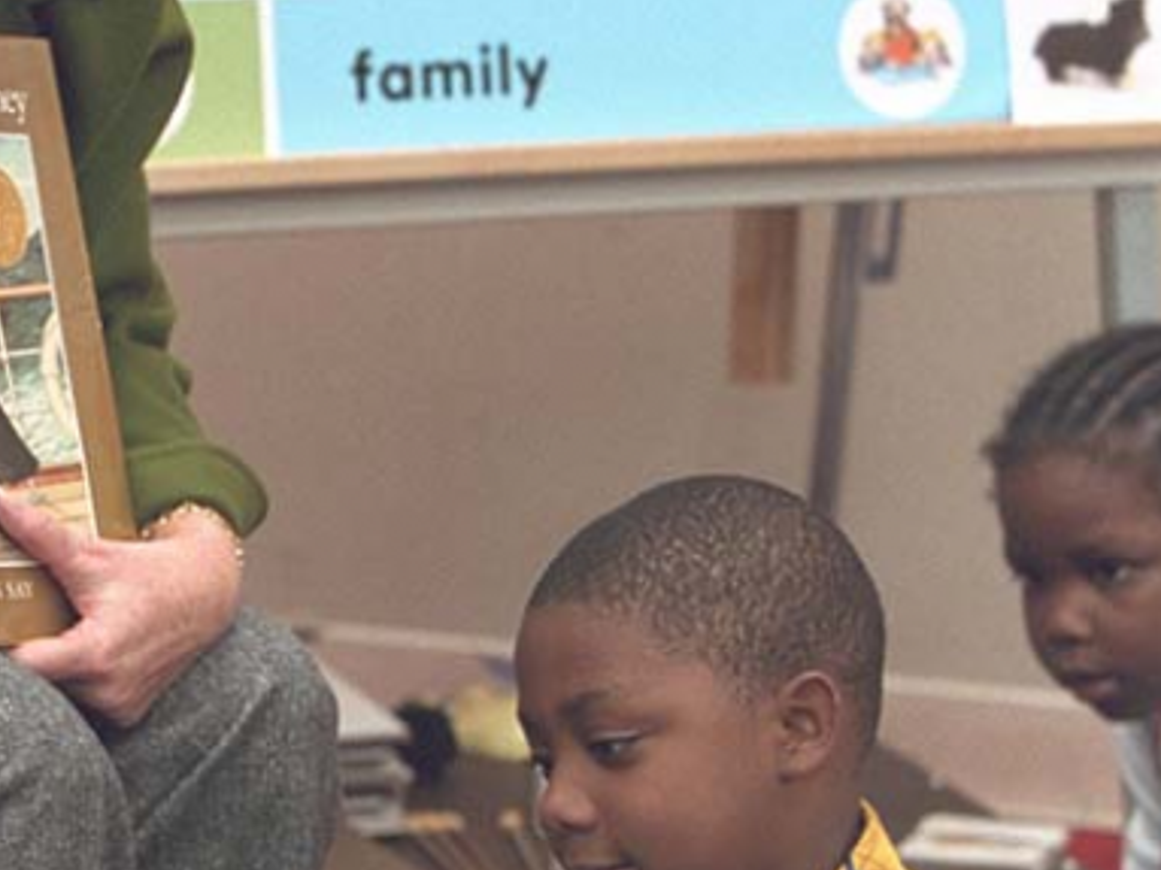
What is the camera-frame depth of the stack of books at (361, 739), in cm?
362.5
